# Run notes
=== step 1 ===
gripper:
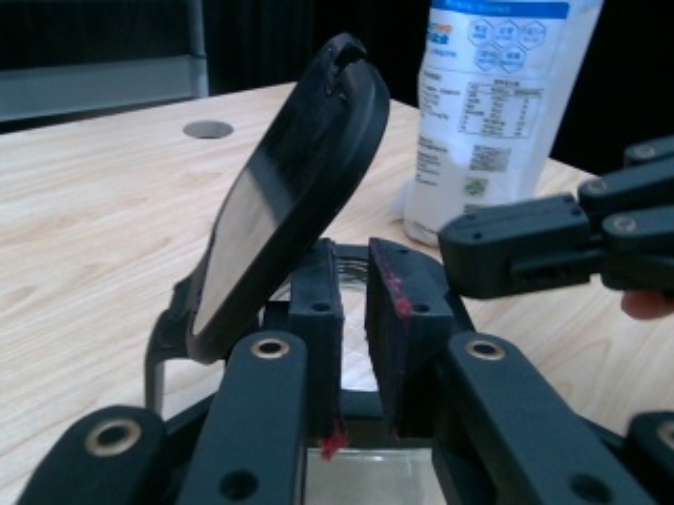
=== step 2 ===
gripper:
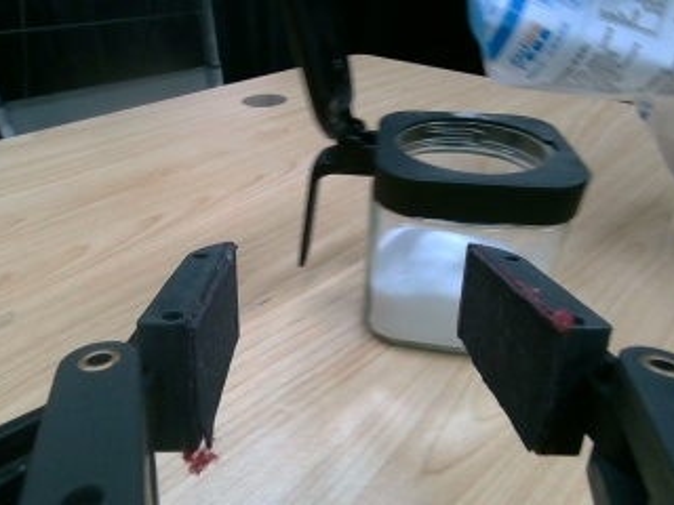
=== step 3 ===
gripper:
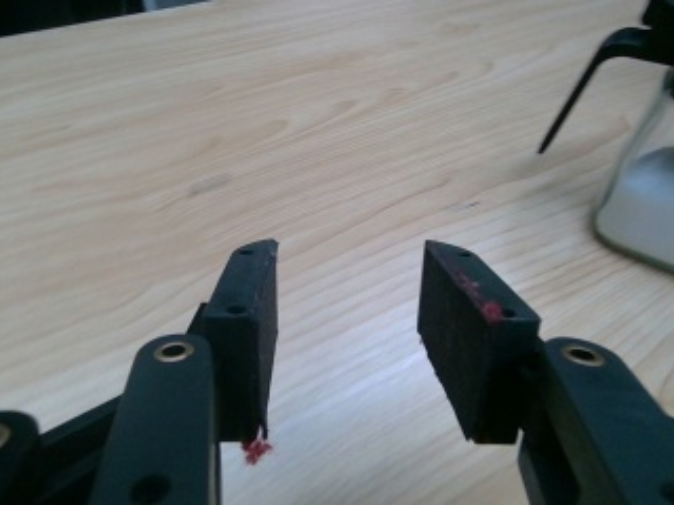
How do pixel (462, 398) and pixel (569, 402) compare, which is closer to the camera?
The nearer one is pixel (569, 402).
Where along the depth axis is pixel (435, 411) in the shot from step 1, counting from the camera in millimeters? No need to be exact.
Roughly 81mm from the viewpoint.
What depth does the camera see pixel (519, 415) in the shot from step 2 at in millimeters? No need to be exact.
84mm, roughly.
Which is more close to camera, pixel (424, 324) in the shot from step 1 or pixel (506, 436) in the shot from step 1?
Pixel (506, 436) in the shot from step 1.
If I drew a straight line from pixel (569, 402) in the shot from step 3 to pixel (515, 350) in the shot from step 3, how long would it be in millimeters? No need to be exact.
Looks like 15mm.
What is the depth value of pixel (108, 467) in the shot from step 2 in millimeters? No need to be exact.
The camera is 47mm from pixel (108, 467) in the shot from step 2.
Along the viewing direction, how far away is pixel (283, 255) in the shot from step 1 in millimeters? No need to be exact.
It's 90mm away.
